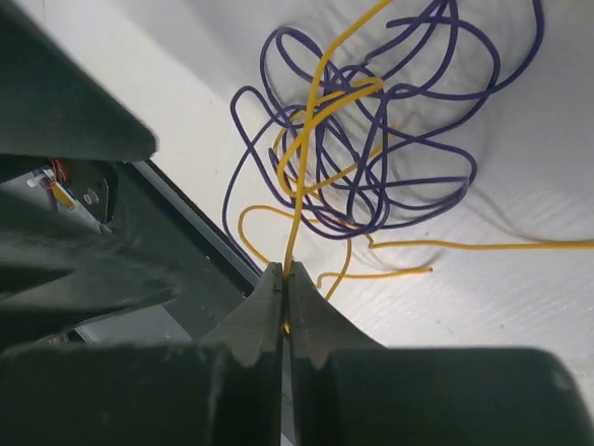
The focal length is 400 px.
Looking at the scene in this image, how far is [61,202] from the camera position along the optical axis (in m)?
0.414

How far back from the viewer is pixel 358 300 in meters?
0.218

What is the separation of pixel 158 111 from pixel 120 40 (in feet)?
0.146

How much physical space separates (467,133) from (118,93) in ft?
0.717

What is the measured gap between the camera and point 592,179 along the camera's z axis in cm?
12.4

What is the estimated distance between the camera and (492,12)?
11.7 cm

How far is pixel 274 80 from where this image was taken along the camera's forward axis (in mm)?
176

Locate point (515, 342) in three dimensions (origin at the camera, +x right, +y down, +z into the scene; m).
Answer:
(0.095, 0.052, 0.172)

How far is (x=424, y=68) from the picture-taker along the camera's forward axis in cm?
13.6

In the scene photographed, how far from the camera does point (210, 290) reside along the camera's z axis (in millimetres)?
313

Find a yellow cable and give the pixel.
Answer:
(304, 167)

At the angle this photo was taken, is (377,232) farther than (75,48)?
No

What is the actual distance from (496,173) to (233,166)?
0.136 metres

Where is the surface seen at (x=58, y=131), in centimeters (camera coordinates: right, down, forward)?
(-8.5, -3.3, 13.8)

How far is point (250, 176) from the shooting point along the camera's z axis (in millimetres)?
220

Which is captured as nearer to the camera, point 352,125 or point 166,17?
point 352,125

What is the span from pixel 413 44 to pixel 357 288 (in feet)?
0.408

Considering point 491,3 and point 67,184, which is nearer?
point 491,3
